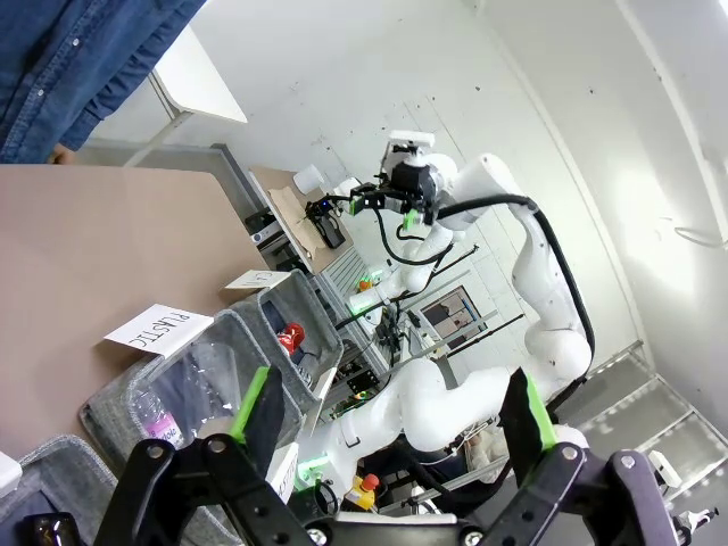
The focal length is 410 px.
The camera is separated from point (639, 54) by 4.9 feet.
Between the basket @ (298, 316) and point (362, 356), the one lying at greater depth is point (362, 356).
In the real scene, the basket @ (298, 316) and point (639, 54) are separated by 6.6 feet, point to point.
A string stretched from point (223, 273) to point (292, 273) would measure 0.5 feet.
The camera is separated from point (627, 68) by 5.5 feet.
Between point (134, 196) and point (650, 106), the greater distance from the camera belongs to point (650, 106).
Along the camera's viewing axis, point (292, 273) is 2.9 feet out.
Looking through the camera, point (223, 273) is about 2.7 feet away.
